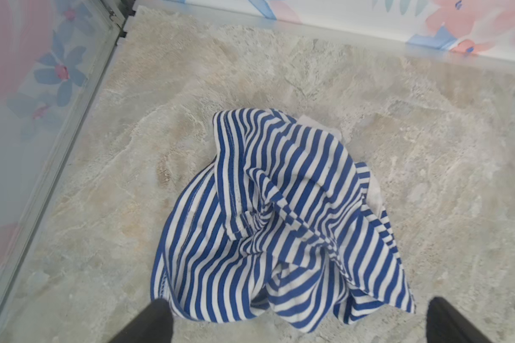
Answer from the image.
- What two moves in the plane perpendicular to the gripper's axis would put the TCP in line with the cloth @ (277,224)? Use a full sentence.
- Aligning the claw with the cloth @ (277,224) in the gripper's own frame takes 13 mm to the left and 39 mm down.
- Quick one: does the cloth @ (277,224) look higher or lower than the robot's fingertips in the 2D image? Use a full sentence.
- The cloth @ (277,224) is higher in the 2D image.
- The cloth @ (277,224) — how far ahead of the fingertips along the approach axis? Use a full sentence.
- The forward distance from the fingertips along the approach axis to the cloth is 87 mm.
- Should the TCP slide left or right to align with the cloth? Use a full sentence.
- Relative to the end effector, the cloth falls on the left.
